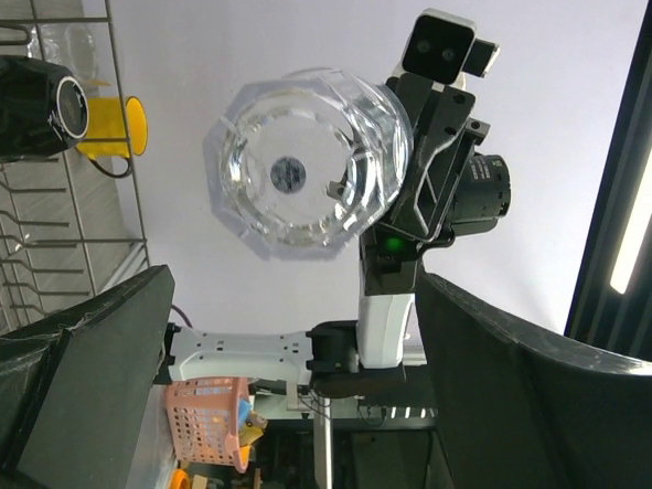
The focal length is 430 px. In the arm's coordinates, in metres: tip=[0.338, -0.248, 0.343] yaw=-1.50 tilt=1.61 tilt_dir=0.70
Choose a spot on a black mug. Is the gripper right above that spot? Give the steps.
Black mug: pixel (15, 108)
Spot straight below the gripper: left of the image
Gap right in the image ≈ -0.069 m (measured parallel to the ground, though from here the point appears right of the landing spot)
Gap up in the image ≈ 0.170 m
Image right, in the arm's axes = (cos(yaw), sin(yaw)) = (cos(-1.50), sin(-1.50)) = (0.071, -0.997)
Image up, in the arm's axes = (-sin(yaw), cos(yaw)) = (0.997, 0.071)
Move = gap right × image right + gap up × image up = -0.069 × (0.071, -0.997) + 0.170 × (0.997, 0.071) = (0.165, 0.081) m
New position = tip + move = (0.338, -0.248) + (0.165, 0.081) = (0.503, -0.167) m
Distance to move = √(0.165² + 0.081²) = 0.184 m
Lined up (within 0.02 m)? 0.184 ≥ 0.02, so no
